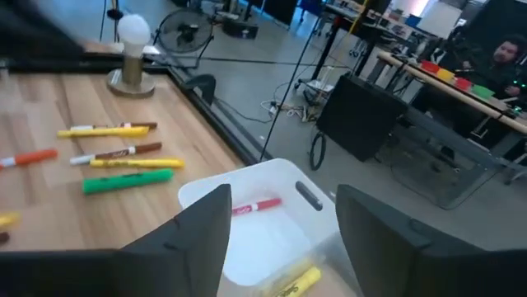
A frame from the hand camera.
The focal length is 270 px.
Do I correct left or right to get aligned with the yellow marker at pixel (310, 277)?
The yellow marker at pixel (310, 277)? right.

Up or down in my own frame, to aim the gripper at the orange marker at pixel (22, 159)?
For pointing at the orange marker at pixel (22, 159), the required vertical shift in gripper coordinates is down.

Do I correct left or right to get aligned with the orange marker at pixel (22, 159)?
The orange marker at pixel (22, 159)? left.

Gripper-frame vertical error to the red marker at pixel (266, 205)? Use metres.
The gripper's vertical error to the red marker at pixel (266, 205), expressed in its own frame, is 0.18 metres down.

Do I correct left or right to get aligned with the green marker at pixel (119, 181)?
The green marker at pixel (119, 181)? left.

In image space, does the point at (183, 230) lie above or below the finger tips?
The point at (183, 230) appears below the finger tips in the image.

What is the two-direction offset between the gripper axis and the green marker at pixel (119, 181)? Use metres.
To center the green marker at pixel (119, 181) on the tool axis, the gripper moves 0.21 metres to the left and 0.12 metres down.

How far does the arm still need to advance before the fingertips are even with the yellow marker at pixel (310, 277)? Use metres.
About 0.17 metres, forward only.

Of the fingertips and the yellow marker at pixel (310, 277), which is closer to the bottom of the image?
The yellow marker at pixel (310, 277) is closer to the bottom edge than the fingertips.

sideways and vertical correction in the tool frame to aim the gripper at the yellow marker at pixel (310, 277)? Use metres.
Move the gripper 0.05 metres to the right and 0.22 metres down.

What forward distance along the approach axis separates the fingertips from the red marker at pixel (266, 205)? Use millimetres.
I'd say 280 millimetres.

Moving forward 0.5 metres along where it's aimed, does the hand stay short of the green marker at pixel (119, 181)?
No

